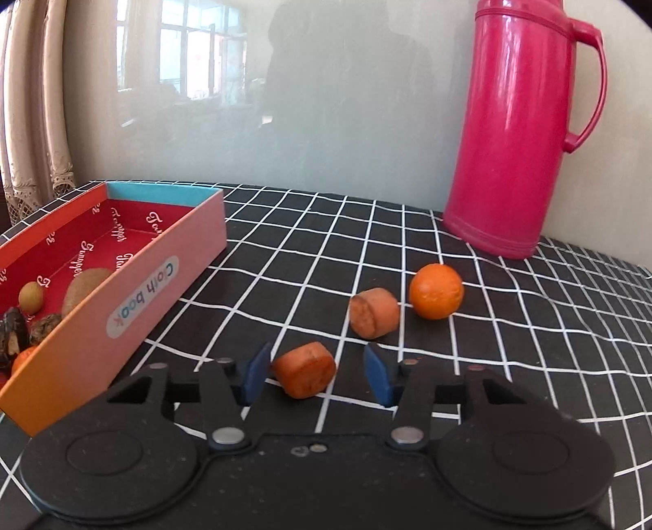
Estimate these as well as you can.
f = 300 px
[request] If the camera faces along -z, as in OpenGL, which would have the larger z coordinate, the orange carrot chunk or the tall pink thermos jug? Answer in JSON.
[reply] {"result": "the orange carrot chunk"}
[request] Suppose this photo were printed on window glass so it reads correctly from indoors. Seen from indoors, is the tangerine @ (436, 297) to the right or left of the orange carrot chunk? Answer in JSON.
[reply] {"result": "right"}
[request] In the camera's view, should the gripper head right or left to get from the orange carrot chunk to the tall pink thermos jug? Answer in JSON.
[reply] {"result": "right"}
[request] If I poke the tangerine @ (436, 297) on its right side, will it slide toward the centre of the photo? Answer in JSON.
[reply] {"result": "yes"}
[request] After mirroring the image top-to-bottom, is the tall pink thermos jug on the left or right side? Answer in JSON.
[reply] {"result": "right"}
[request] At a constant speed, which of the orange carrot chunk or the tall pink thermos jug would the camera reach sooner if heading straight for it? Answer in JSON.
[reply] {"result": "the orange carrot chunk"}
